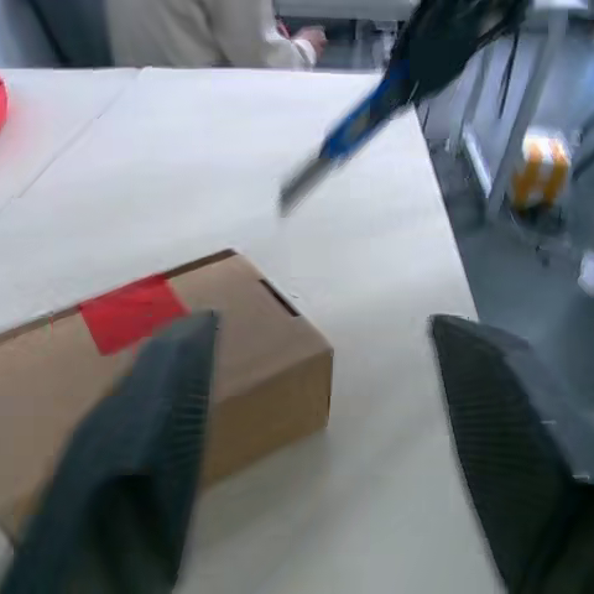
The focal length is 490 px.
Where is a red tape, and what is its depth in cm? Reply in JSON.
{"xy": [126, 314], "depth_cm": 24.2}
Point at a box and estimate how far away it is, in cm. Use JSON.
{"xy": [41, 374], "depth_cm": 21.4}
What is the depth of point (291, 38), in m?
0.940
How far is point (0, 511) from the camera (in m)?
0.168
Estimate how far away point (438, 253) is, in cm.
38.9
